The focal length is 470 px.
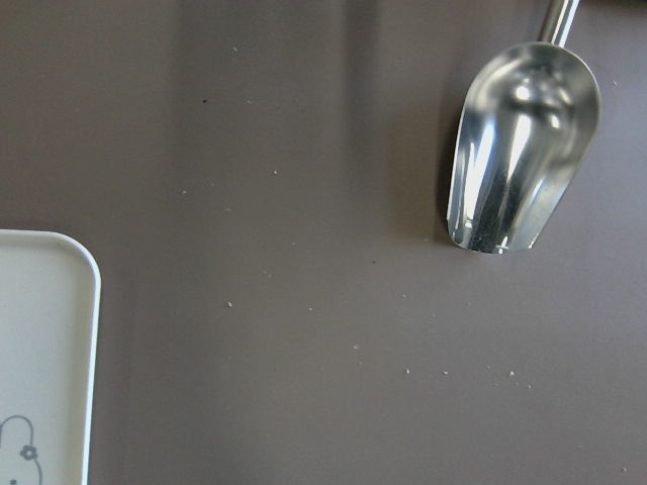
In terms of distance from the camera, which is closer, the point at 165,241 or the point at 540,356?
the point at 165,241

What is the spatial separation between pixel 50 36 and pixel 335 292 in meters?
0.26

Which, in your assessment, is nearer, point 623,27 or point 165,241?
point 165,241

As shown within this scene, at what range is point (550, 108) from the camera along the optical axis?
1.076 ft

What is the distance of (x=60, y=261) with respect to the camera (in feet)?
1.02

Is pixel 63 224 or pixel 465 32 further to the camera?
pixel 465 32

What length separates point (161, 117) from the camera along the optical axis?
326 millimetres

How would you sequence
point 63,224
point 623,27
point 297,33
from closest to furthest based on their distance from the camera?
1. point 63,224
2. point 297,33
3. point 623,27

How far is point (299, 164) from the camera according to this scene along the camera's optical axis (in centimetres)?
33.7

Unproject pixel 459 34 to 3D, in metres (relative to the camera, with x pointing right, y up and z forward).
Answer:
(0.103, 0.157, 0.356)

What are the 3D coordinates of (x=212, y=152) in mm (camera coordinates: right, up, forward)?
(-79, 63, 329)

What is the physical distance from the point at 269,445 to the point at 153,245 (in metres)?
0.16

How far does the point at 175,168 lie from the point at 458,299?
0.23 meters

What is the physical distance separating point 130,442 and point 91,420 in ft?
0.10

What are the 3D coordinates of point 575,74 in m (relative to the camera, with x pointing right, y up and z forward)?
(0.173, 0.115, 0.322)

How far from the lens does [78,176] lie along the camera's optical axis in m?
0.32

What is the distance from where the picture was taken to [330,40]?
343 millimetres

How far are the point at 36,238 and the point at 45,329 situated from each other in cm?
6.1

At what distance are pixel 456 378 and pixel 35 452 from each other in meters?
0.29

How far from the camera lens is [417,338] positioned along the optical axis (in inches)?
13.53

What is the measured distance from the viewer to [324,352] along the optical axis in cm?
33.5

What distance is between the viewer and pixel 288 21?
0.34 m

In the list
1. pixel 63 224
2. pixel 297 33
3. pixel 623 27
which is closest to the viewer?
pixel 63 224
